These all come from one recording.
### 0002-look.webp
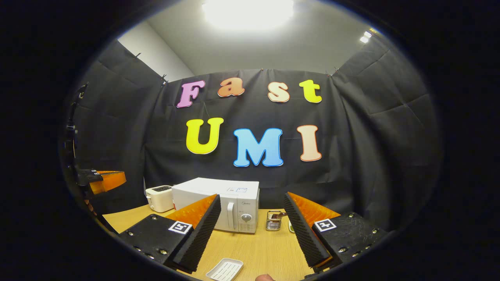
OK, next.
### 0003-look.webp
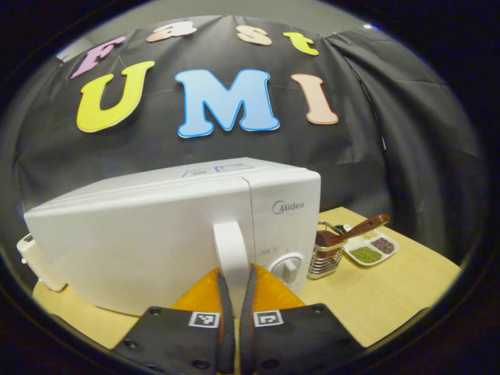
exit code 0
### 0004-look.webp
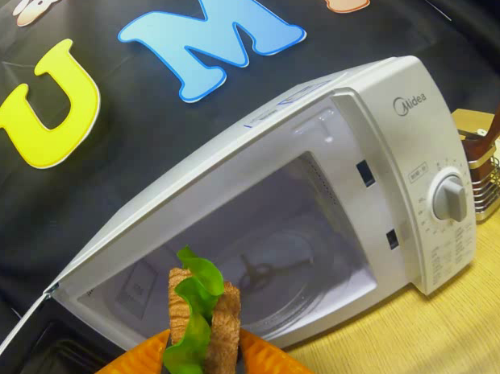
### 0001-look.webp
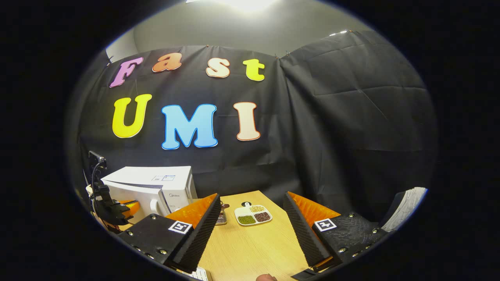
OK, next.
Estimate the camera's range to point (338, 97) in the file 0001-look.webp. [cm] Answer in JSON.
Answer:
{"value_cm": 56.0}
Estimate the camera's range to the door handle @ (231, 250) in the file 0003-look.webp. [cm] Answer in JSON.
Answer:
{"value_cm": 11.5}
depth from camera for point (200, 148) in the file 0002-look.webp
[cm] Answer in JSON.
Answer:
{"value_cm": 88.7}
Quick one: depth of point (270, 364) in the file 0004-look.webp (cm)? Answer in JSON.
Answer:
{"value_cm": 9.0}
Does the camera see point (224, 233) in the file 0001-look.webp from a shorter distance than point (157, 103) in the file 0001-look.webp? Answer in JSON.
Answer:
{"value": true}
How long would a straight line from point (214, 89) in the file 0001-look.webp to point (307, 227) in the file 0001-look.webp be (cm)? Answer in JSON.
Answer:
{"value_cm": 88.9}
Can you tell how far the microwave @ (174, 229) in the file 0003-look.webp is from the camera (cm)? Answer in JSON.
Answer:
{"value_cm": 12.8}
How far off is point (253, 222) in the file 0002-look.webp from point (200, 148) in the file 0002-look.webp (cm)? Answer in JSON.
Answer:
{"value_cm": 68.8}
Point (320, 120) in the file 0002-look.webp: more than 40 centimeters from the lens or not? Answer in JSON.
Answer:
{"value": true}
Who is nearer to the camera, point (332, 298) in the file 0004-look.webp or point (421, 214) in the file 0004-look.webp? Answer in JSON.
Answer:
{"value": "point (421, 214) in the file 0004-look.webp"}
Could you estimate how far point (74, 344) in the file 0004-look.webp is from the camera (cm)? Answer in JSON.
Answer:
{"value_cm": 15.4}
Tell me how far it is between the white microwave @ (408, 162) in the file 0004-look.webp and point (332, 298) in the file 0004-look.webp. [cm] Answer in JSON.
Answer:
{"value_cm": 18.4}
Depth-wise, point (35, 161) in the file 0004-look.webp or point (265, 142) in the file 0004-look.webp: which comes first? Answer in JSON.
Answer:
{"value": "point (265, 142) in the file 0004-look.webp"}
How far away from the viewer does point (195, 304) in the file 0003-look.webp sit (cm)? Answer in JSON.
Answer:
{"value_cm": 7.2}
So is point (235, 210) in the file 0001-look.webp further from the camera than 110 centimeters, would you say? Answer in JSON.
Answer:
{"value": false}
